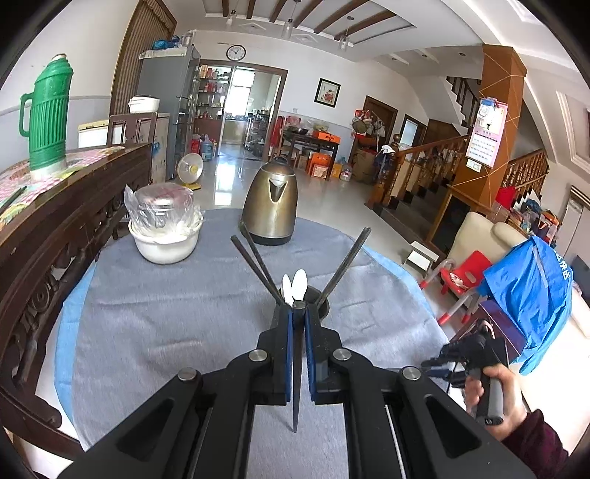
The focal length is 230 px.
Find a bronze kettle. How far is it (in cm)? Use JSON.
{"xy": [269, 213], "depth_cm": 57.3}
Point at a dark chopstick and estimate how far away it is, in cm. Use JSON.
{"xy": [335, 280], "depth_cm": 33.5}
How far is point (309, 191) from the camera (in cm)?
318.9
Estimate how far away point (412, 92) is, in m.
3.856
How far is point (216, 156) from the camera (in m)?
3.844
